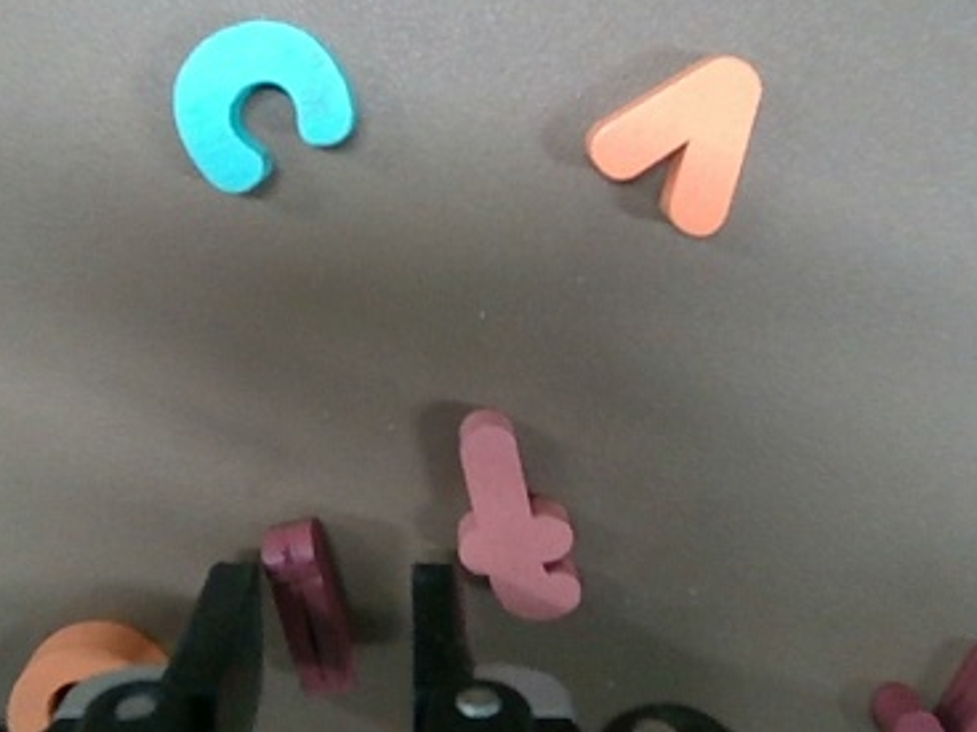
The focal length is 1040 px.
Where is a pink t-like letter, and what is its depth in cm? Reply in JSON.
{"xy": [515, 517], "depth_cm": 15.7}
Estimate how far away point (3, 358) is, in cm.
15.8
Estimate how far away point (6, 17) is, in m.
0.149
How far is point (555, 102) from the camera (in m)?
0.152
